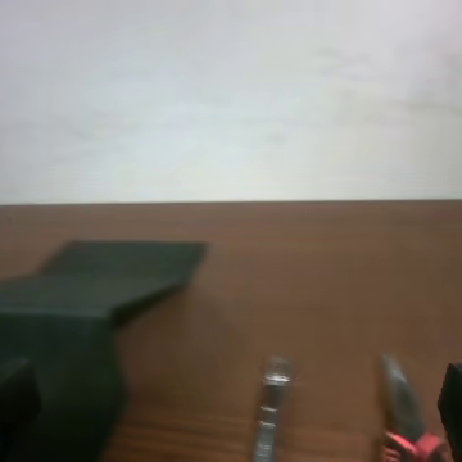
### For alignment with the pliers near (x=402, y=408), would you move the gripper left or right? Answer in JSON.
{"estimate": "right"}

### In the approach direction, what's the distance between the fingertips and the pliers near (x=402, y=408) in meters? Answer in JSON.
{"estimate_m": 0.131}

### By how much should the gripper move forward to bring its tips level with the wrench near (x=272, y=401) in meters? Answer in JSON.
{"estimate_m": 0.156}

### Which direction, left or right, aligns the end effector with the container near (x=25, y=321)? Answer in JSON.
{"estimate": "left"}

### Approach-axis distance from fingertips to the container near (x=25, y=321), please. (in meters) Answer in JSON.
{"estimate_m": 0.174}

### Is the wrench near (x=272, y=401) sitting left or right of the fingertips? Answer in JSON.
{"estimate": "right"}

